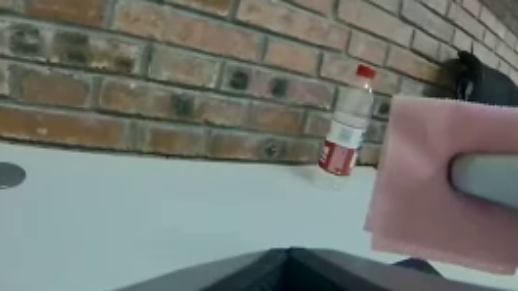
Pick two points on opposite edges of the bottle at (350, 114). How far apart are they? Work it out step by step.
Real size ≈ 20.8 cm
Edges: (332, 181), (365, 64)
Size in the image = √((365 − 332)² + (181 − 64)²) = 122 px
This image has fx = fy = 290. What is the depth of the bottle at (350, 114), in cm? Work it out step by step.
Depth = focal length × real size / size in the image = 290 × 20.8 / 122 = 49.4 cm
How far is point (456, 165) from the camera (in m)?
0.158
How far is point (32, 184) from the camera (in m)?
0.286
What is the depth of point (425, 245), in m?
0.166
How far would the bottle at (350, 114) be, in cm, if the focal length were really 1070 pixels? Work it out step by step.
Depth = focal length × real size / size in the image = 1070 × 20.8 / 122 = 182.4 cm
